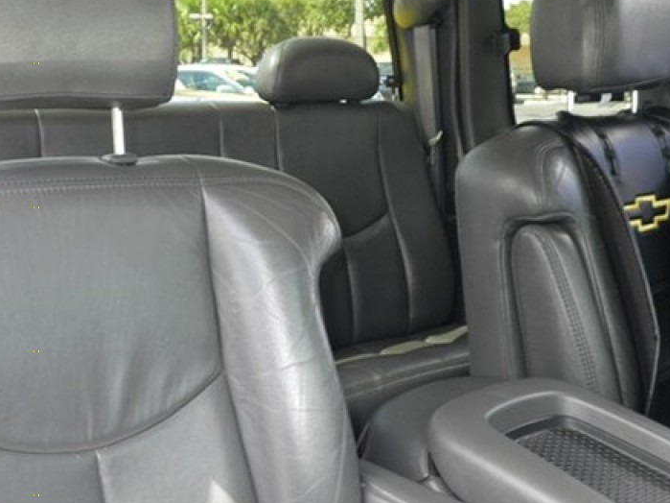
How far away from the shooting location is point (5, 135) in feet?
7.51

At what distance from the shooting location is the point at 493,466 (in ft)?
4.56

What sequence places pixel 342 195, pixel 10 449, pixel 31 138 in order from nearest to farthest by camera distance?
pixel 10 449 → pixel 31 138 → pixel 342 195

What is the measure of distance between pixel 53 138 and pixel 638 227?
4.58ft

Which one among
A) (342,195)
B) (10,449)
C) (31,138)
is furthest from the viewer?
(342,195)

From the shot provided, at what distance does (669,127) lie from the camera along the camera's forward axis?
232 centimetres

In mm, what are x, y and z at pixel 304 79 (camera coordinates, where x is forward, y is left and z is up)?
(2784, 88, 495)

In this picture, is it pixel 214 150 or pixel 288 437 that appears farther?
pixel 214 150

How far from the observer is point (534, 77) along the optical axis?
7.17 ft

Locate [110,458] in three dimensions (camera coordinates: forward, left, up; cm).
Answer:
(124, 29, -26)

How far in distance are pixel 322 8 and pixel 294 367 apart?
2057mm

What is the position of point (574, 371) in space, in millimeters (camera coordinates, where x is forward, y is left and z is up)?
(1886, -464, -233)

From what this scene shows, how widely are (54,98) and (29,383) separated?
36cm

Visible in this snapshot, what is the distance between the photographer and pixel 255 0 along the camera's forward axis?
2.90 m

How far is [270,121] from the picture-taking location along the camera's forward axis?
275 centimetres

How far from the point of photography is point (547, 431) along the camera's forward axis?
60.7 inches

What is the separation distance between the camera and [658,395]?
2215mm

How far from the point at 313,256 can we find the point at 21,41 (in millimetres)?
480

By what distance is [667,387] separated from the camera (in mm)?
2280

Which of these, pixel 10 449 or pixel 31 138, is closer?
pixel 10 449

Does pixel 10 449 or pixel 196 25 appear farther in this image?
pixel 196 25

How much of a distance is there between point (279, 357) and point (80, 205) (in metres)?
0.33

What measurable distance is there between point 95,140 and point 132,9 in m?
1.19
